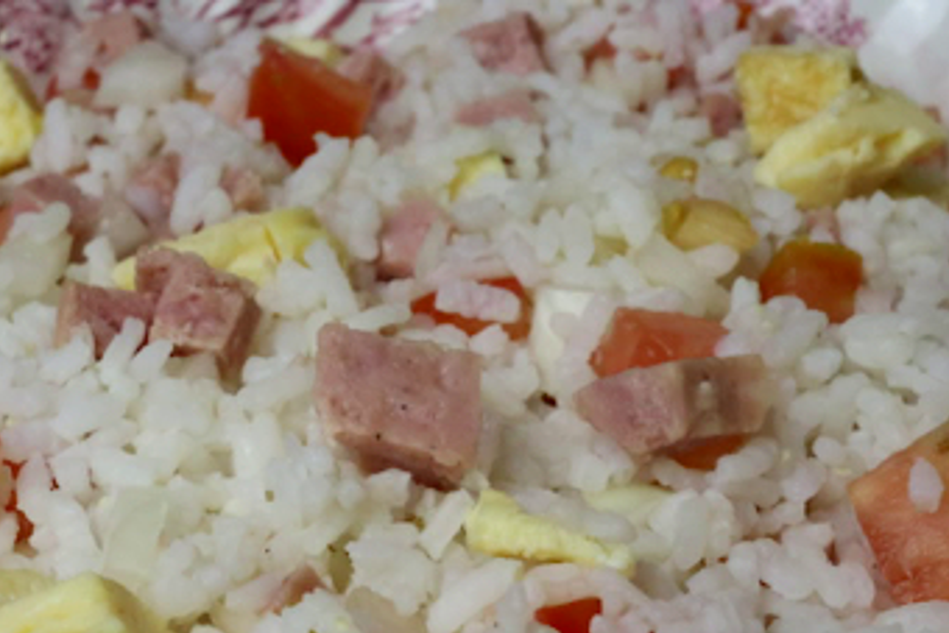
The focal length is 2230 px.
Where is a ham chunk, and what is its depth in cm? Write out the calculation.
Pixel: (676, 402)
Edges: (581, 414), (768, 391)
Apparent size = sqrt((768 - 581)^2 + (414 - 391)^2) = 188 px
True size: about 2.0 cm
Distance = focal length * true size / apparent size = 2230 * 2.0 / 188 = 23.7 cm
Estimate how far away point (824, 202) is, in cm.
28.7
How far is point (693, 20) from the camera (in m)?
0.32
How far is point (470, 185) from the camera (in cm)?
28.7
